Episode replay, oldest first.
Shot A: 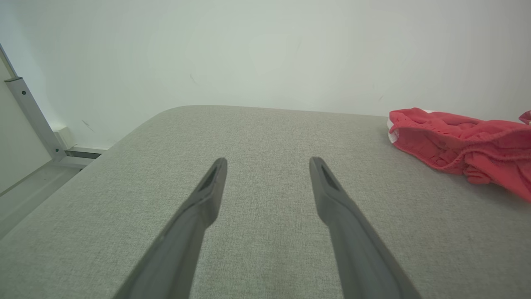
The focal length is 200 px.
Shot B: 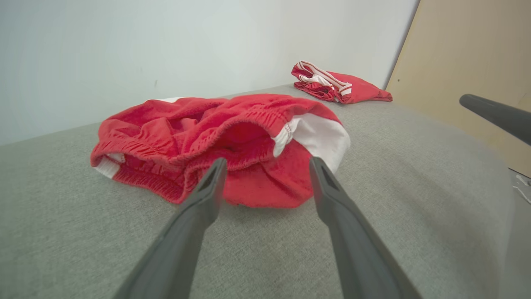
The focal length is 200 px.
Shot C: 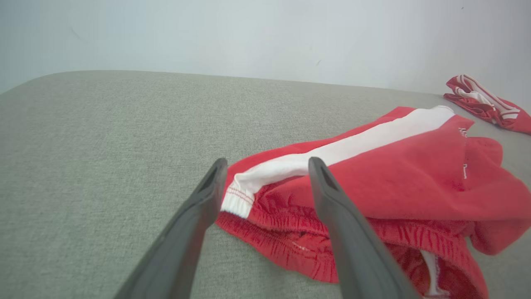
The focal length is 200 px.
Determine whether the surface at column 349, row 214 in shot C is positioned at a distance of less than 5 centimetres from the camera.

No.

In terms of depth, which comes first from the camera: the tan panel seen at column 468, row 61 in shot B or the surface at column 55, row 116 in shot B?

Looks like the surface at column 55, row 116 in shot B.

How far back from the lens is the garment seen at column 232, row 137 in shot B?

I'd say 14.4 centimetres.

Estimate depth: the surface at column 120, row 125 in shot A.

74.6 centimetres from the camera.

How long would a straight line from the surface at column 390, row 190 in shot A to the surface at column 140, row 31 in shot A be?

Looks like 74.3 centimetres.

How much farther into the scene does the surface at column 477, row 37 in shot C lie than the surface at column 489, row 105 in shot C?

I'd say 18.1 centimetres.

